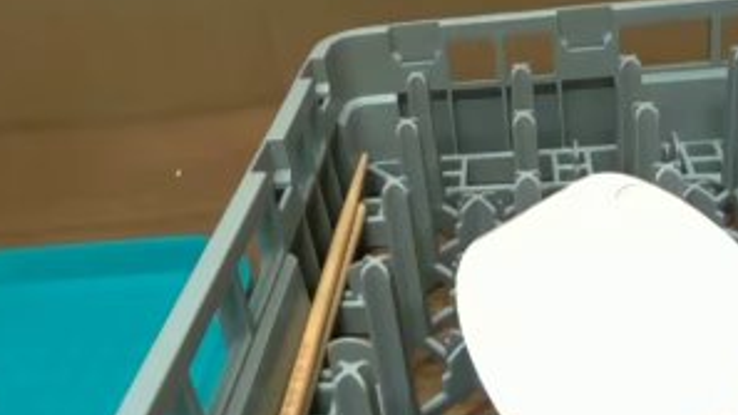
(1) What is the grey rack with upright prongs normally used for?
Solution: It is normally used to hold dishes upright while they are washed or dried.
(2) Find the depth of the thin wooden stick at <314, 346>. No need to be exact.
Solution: 340mm.
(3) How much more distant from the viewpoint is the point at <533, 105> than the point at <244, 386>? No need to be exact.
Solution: 155mm.
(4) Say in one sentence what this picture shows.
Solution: A grey dish rack holds a white item and a pair of thin wooden sticks, with a teal object beside it on a brown surface.
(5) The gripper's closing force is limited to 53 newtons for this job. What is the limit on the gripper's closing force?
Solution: 53 newtons
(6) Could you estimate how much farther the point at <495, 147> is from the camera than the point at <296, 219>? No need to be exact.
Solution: 109mm.
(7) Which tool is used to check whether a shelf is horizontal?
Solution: A spirit level
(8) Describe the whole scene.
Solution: A grey plastic rack with rows of prongs fills much of the view, with two thin wooden sticks leaning along its left side and a smooth white item on the right. To the left of the rack, a flat teal object rests on a brown surface.
